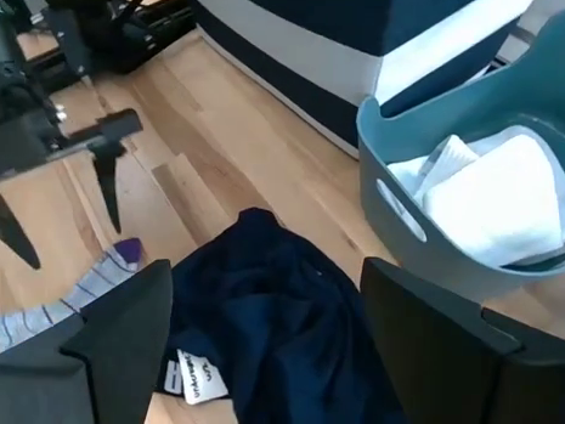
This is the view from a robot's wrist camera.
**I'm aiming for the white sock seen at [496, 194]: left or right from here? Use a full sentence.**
From the hand's current position, the white sock seen at [496, 194] is to the right.

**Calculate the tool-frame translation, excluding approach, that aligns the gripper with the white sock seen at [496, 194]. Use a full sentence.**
The in-plane displacement from the gripper axis to the white sock seen at [496, 194] amounts to 0.213 m right and 0.051 m down.

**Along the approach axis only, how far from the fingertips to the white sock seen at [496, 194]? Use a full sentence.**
The approach depth from the fingertips to the white sock seen at [496, 194] is about 0.219 m.

